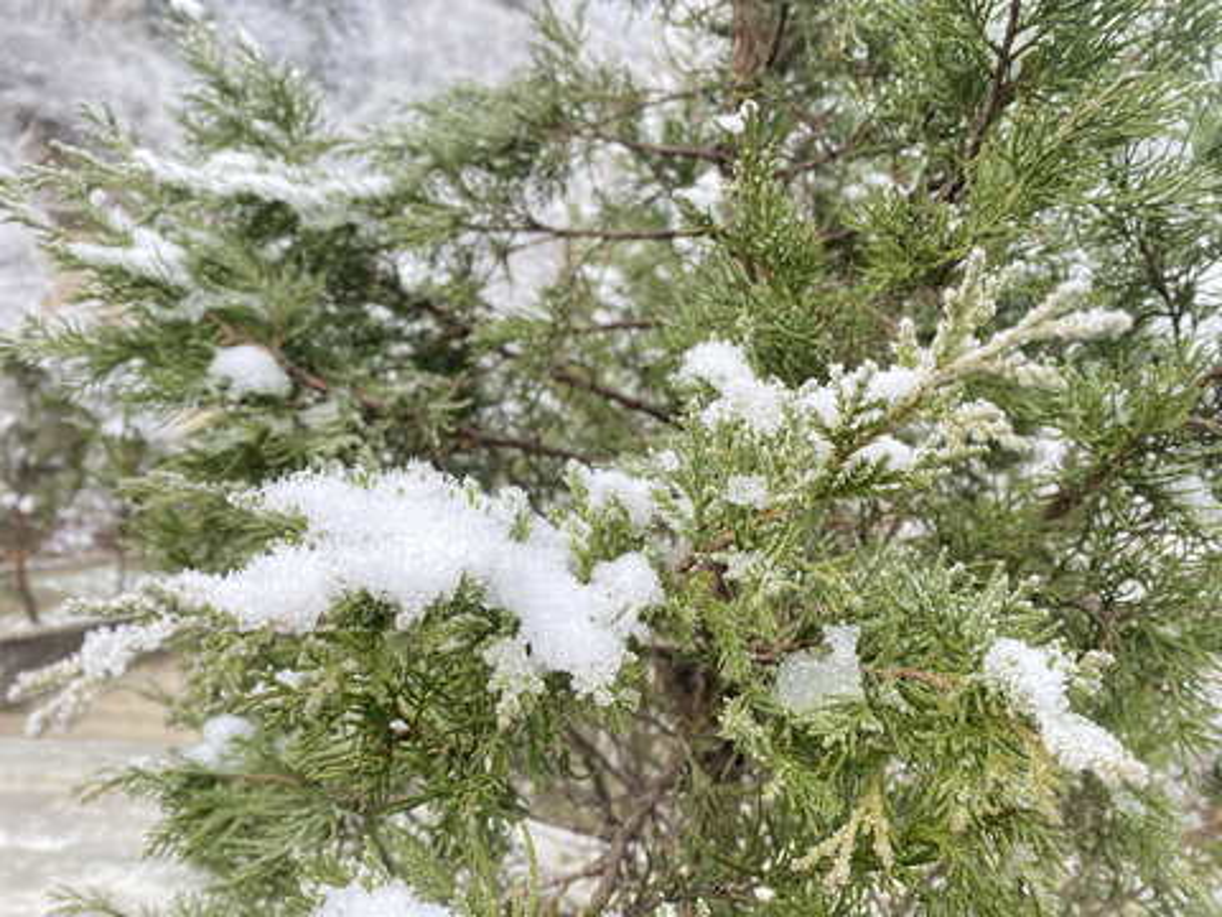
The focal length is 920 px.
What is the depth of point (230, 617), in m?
0.244
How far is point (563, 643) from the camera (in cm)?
27.8
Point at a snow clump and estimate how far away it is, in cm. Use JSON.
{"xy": [434, 564], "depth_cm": 26.5}
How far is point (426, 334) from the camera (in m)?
0.569
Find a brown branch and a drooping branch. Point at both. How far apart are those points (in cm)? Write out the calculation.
Brown branch: at (594, 233), depth ~ 52.8 cm
Drooping branch: at (612, 396), depth ~ 53.3 cm
Difference in the image plane ~ 9.4 cm
Depth difference = 53.3 - 52.8 = 0.5 cm
Distance = sqrt(difference in the image plane**2 + depth difference**2) = sqrt(9.4**2 + 0.5**2) = 9.4 cm
